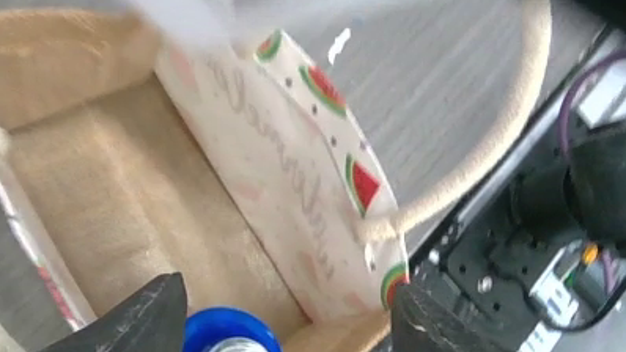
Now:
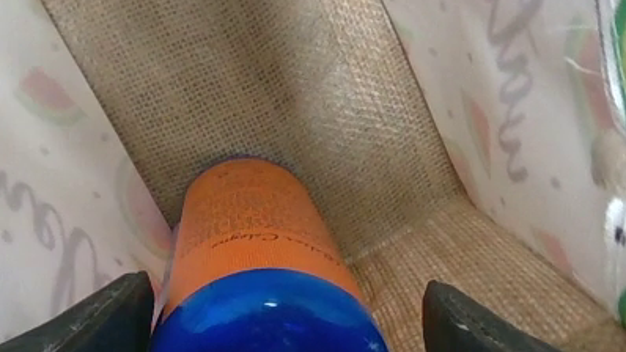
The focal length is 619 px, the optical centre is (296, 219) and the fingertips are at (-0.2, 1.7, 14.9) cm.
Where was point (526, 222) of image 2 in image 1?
[340, 297]
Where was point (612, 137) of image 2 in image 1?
[358, 222]
